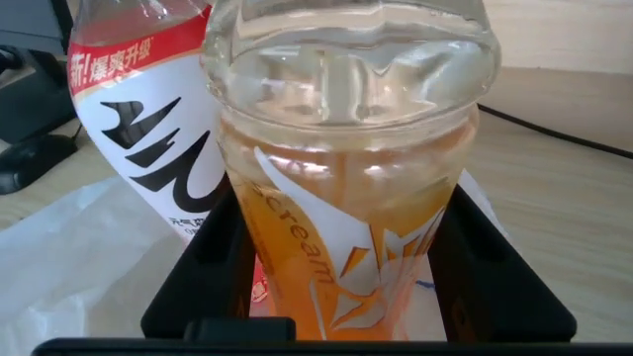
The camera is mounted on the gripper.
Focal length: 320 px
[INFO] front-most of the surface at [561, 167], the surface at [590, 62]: surface at [561, 167]
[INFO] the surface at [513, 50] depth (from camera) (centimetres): 34
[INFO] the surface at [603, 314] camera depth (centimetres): 17
